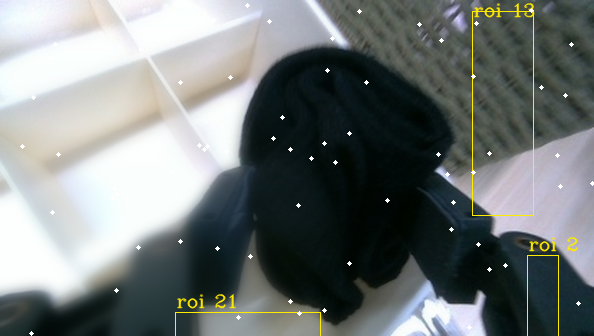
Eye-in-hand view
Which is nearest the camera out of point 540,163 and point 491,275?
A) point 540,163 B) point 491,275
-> B)
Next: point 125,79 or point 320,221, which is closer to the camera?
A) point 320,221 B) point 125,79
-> A)
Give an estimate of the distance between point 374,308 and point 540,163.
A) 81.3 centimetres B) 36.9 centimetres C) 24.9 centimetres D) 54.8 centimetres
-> C)
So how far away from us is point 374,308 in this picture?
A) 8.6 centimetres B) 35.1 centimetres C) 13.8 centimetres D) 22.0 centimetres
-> A)
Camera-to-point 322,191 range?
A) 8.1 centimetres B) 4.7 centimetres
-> A)
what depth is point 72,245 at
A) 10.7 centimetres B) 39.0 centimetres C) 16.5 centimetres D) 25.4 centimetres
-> A)
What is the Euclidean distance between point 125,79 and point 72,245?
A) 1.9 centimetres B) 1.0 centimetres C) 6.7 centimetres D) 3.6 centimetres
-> C)
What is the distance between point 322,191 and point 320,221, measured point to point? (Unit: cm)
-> 0.8 centimetres
